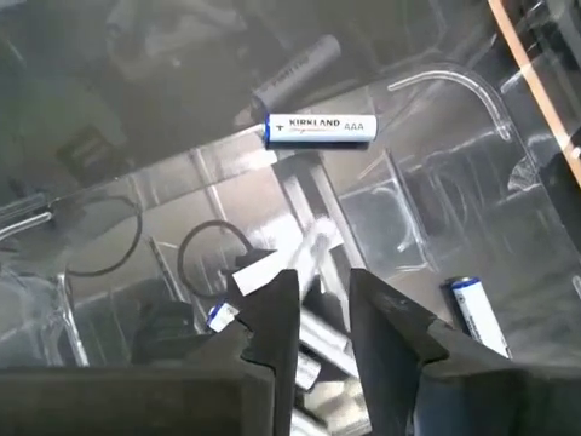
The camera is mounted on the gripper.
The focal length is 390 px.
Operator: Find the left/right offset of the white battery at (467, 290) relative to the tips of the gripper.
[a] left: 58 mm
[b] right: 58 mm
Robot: [b]
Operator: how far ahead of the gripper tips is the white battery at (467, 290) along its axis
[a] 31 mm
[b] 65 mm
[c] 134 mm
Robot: [a]
